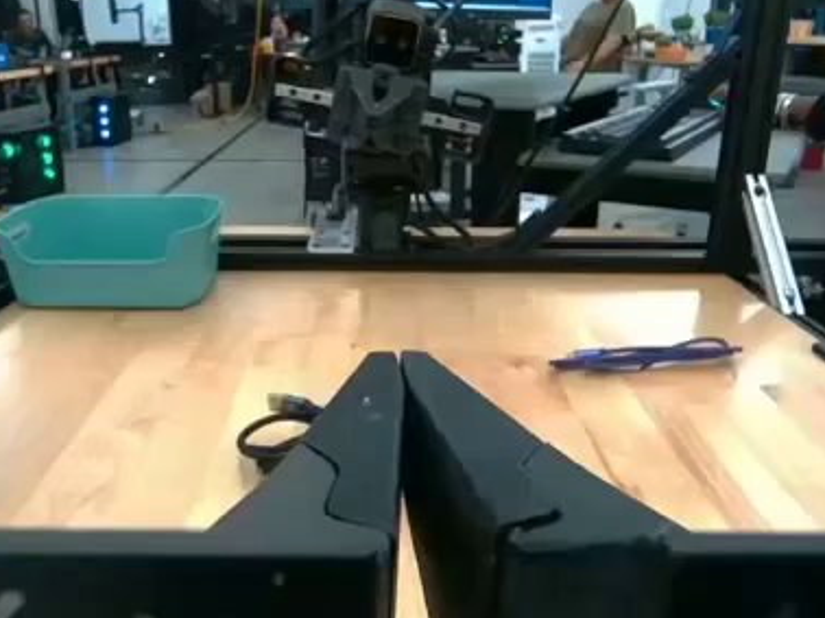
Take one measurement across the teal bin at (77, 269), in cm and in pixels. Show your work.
True span ≈ 19.3 cm
Edge pixels: (1, 251), (217, 251)
Span in pixels = 217 − 1 = 216 px
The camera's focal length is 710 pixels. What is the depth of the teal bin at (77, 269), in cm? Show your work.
Depth = focal length × true span / span in pixels = 710 × 19.3 / 216 = 63.4 cm
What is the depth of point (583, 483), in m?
0.065
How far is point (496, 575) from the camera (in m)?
0.061
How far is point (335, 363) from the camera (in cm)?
54.5
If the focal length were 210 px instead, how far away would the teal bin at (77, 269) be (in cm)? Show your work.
Depth = focal length × true span / span in pixels = 210 × 19.3 / 216 = 18.8 cm
